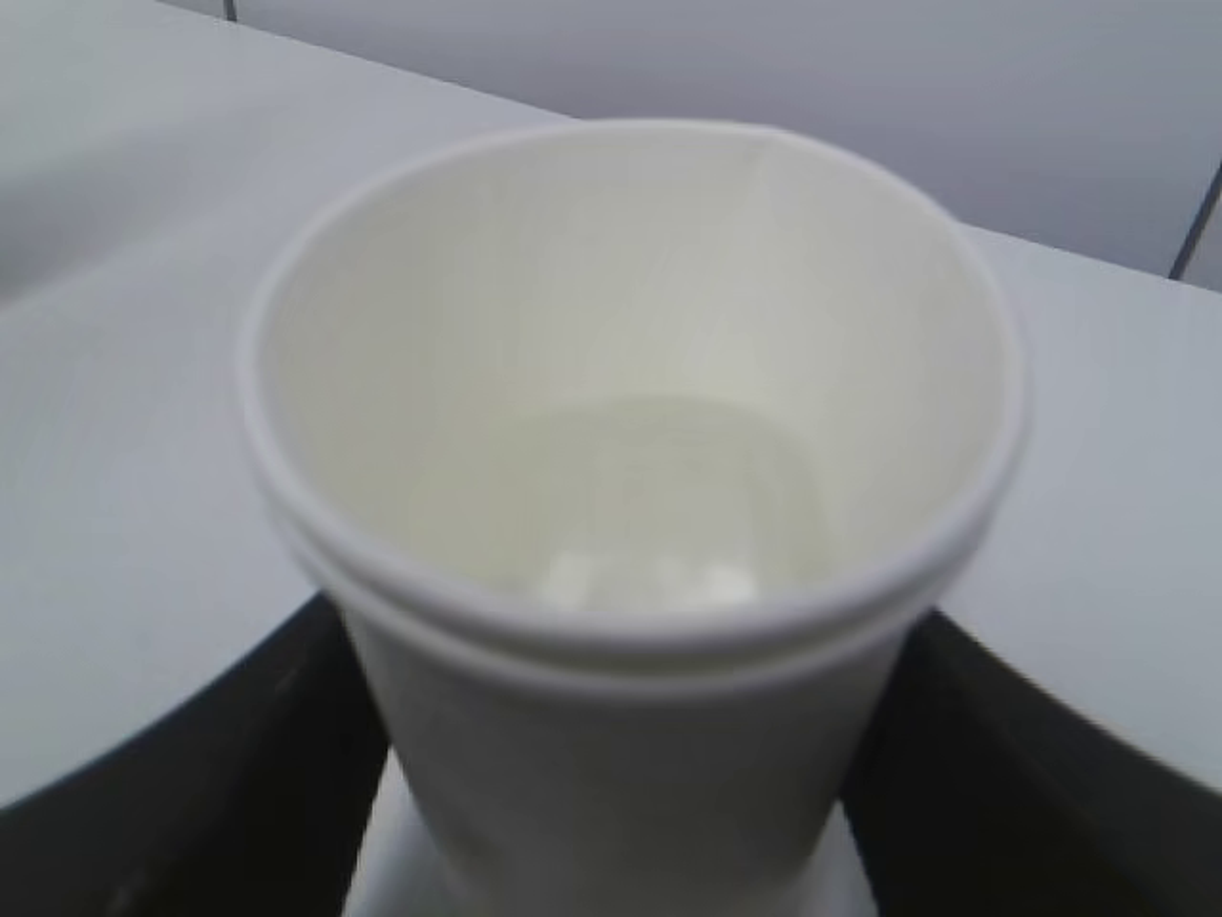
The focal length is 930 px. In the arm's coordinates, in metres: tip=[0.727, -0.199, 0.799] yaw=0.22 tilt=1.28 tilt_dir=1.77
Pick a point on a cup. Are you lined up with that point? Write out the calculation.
Cup: at (611, 767)
Going straight down, the gripper lands at: (588, 758)
Error right in the image ≈ -0.003 m
Error up in the image ≈ -0.036 m
Image right, in the arm's axes = (cos(yaw), sin(yaw)) = (cos(0.22), sin(0.22)) = (0.976, 0.218)
Image up, in the arm's axes = (-sin(yaw), cos(yaw)) = (-0.218, 0.976)
Move = error right · image right + error up · image up = -0.003 · (0.976, 0.218) + (-0.036) · (-0.218, 0.976) = (0.005, -0.036) m
Target = tip + move = (0.727, -0.199) + (0.005, -0.036) = (0.732, -0.235) m
Distance to move = √(0.005² + (-0.036)²) = 0.036 m
Lined up (within 0.02 m)? 0.036 ≥ 0.02, so no
